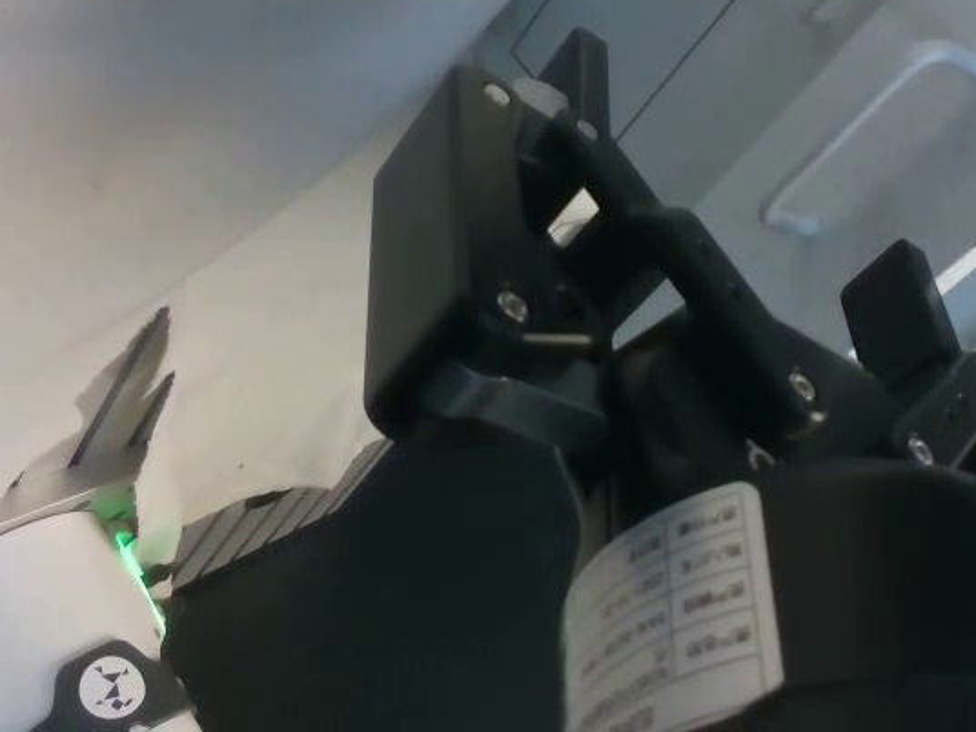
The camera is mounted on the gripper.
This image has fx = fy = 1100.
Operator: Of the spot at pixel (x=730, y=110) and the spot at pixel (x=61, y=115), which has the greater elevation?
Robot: It's the spot at pixel (x=730, y=110).
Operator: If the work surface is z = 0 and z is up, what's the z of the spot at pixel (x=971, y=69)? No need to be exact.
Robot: Its height is 9 inches.
